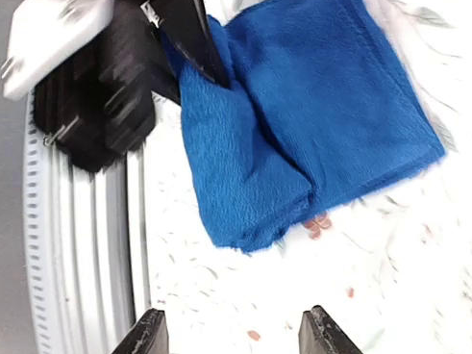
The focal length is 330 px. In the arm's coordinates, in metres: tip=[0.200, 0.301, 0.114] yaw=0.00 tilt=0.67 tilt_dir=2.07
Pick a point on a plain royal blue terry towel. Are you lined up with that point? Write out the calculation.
Plain royal blue terry towel: pixel (318, 123)
Going straight down, the gripper lands at: (296, 260)
Error right in the picture ≈ 0.020 m
Error up in the picture ≈ 0.081 m
Picture right, in the arm's axes = (cos(yaw), sin(yaw)) = (cos(0.00), sin(0.00)) = (1.000, 0.000)
Picture up, in the arm's axes = (-sin(yaw), cos(yaw)) = (0.000, 1.000)
Move = error right × picture right + error up × picture up = 0.020 × (1.000, 0.000) + 0.081 × (0.000, 1.000) = (0.020, 0.081) m
Goal = tip + move = (0.200, 0.301) + (0.020, 0.081) = (0.220, 0.382) m
Distance to move = √(0.020² + 0.081²) = 0.083 m
Lined up (within 0.02 m)? 0.083 ≥ 0.02, so no
